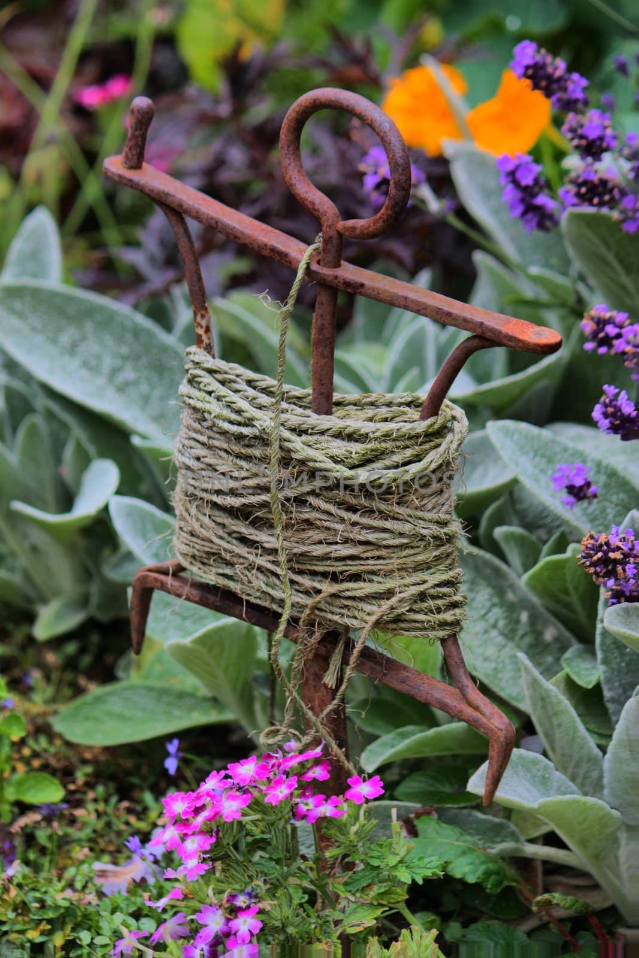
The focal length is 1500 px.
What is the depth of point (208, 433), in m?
0.616
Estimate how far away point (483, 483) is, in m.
0.794
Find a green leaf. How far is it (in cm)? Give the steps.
Location: (133, 713)
Opposite edges: (53, 722), (223, 709)
Apparent size = sqrt((223 - 53)^2 + (722 - 709)^2) = 170 px
True size ≈ 9.3 cm
Depth = focal length * true size / apparent size = 1500 * 9.3 / 170 = 82.1 cm
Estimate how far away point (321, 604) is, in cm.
60.0
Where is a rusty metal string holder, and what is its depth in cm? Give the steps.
Location: (320, 381)
Opposite edges: (291, 108), (488, 802)
Apparent size = sqrt((488 - 291)^2 + (802 - 108)^2) = 721 px
True size ≈ 28.4 cm
Depth = focal length * true size / apparent size = 1500 * 28.4 / 721 = 59.1 cm
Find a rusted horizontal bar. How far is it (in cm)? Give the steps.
Location: (338, 275)
Opposite edges: (105, 167), (553, 352)
Apparent size = sqrt((553 - 105)^2 + (352 - 167)^2) = 485 px
True size ≈ 18.7 cm
Depth = focal length * true size / apparent size = 1500 * 18.7 / 485 = 57.8 cm
